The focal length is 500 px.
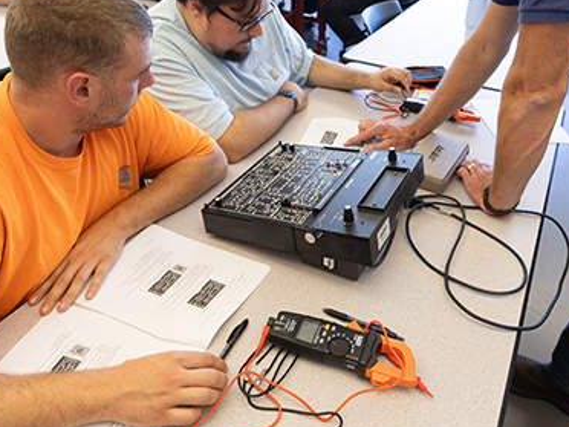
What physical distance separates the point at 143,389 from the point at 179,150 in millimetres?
610

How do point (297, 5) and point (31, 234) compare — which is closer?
point (31, 234)

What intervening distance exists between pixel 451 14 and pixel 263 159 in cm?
191

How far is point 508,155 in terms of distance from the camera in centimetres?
98

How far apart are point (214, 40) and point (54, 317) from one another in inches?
32.9

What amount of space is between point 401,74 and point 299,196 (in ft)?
2.62

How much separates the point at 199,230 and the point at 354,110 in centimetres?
73

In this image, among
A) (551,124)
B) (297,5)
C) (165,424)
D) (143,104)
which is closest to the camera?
(165,424)

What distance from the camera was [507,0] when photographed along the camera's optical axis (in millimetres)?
1125

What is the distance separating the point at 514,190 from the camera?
3.45 feet

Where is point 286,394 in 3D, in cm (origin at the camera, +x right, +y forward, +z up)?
(1, 81, -27)

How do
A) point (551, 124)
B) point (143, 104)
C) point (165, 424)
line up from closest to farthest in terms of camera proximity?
point (165, 424)
point (551, 124)
point (143, 104)

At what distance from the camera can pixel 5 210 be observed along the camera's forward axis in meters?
0.87

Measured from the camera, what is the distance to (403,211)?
1.14 m

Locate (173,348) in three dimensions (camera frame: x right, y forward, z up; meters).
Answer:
(-0.18, 0.87, -0.21)

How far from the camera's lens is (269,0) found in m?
1.40

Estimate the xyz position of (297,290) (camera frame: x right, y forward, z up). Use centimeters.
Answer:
(3, 97, -14)

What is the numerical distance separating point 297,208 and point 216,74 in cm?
65

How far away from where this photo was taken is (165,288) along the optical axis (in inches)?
39.0

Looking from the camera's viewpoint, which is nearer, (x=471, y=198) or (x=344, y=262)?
(x=344, y=262)

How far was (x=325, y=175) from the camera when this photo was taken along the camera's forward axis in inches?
42.3

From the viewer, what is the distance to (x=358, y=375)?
826 mm
